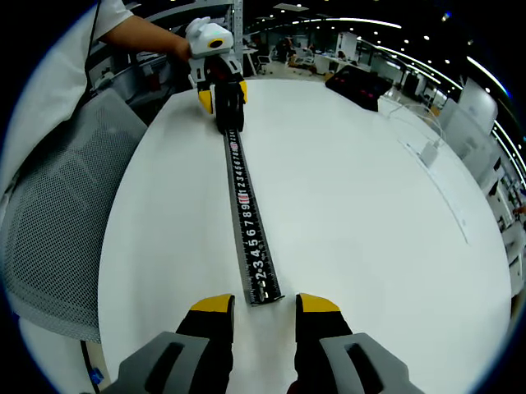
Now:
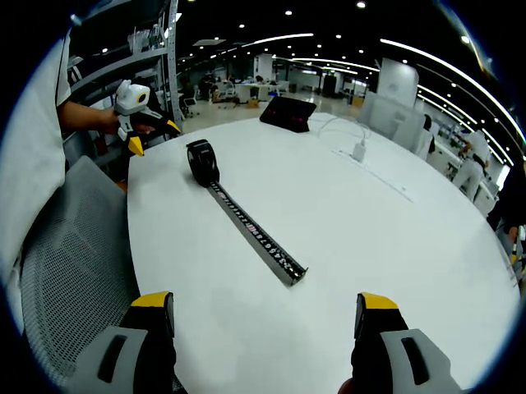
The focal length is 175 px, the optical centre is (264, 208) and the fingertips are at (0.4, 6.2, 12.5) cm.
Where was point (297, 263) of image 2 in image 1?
[275, 278]
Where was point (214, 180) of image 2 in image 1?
[236, 127]
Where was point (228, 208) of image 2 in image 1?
[231, 164]
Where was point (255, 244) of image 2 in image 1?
[237, 223]
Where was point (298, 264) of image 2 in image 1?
[276, 281]
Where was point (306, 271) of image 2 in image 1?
[283, 297]
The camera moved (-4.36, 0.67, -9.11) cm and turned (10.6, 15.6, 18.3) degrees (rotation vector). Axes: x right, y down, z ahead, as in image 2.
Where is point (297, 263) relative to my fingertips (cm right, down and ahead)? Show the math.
Match in image 1: (275, 278)
Lens distortion: small
With the camera's turn undone = (275, 278) rotated by (-10.6, -15.6, -18.3) degrees = (256, 319)
Shift in y = 319 − 263 = 56 px
Pixels from centre = 319 − 208 = 111 px
Depth = (focal length × move down − pixels from centre × move ahead) / shift = (175 × 0.67 − 111 × (-9.11)) / 56 = (117.25 − (-1011.21)) / 56 = 1128.46 / 56 = 20.2 cm
Right of the camera ≈ 4.0 cm
Down from the camera ≈ 6.7 cm
Offset = (right, down, depth) − fingertips = (4.0, 6.7, 20.2) − (0.4, 6.2, 12.5) = (3.6, 0.5, 7.7) cm
If I closed now, would that point be between the fingertips? no
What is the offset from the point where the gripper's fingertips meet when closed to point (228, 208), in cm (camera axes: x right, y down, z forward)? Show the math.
Match in image 1: (231, 164)
Lens distortion: small
With the camera's turn undone = (231, 164) rotated by (-10.6, -15.6, -18.3) degrees = (171, 216)
Shift in x = 171 − 228 = -57 px
Pixels from centre = 171 − 264 = -93 px
Depth = (focal length × move right − pixels from centre × move ahead) / shift = (175 × (-4.36) − (-93) × (-9.11)) / (-57) = (-763 − 847.23) / (-57) = -1610.23 / (-57) = 28.2 cm
Right of the camera ≈ -6.0 cm
Down from the camera ≈ 0.1 cm
Offset = (right, down, depth) − fingertips = (-6.0, 0.1, 28.2) − (0.4, 6.2, 12.5) = (-6.4, -6.1, 15.7) cm
If I closed now, would that point be between the fingertips? no
